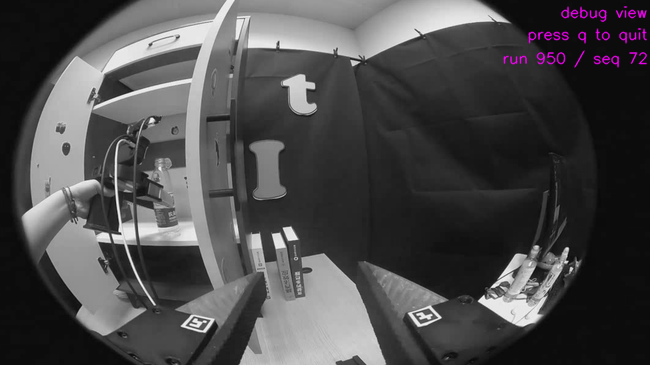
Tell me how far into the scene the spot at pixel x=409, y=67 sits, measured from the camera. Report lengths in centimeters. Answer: 71.6
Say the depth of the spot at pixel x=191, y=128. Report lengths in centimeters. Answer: 14.8
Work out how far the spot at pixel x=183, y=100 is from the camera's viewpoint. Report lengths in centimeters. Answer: 41.6
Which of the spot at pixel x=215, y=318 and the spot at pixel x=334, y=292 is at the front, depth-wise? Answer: spot at pixel x=215, y=318
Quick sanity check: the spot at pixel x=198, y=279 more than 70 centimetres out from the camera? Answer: no
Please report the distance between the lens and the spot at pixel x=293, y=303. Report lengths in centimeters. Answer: 55.5
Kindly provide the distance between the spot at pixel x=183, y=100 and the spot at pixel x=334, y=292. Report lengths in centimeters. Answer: 91.1
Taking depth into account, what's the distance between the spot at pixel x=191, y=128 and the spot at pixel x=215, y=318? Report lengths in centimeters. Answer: 17.9
